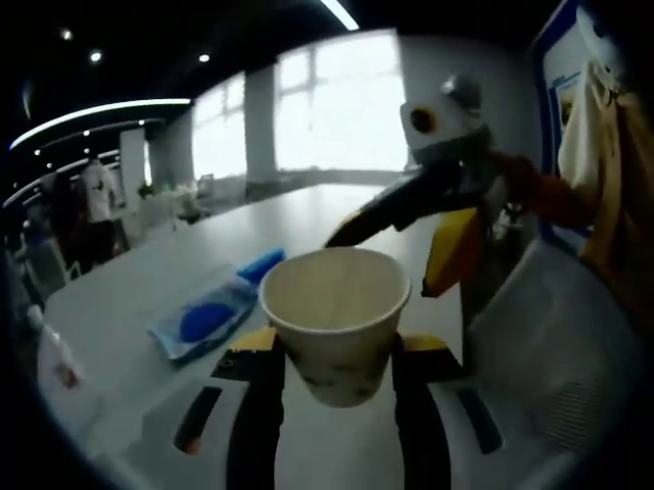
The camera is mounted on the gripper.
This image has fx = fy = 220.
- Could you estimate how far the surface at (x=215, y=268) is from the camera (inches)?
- Roughly 20.4 in.
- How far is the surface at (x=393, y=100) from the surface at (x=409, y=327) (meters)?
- Just about 2.317 m.
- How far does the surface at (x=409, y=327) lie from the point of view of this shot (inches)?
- The depth is 12.5 in.
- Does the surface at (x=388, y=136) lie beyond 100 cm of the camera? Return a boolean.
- True
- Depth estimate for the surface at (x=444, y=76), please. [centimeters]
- I'd estimate 156.0 cm.
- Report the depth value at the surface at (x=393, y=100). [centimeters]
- It's roughly 189.8 cm from the lens.
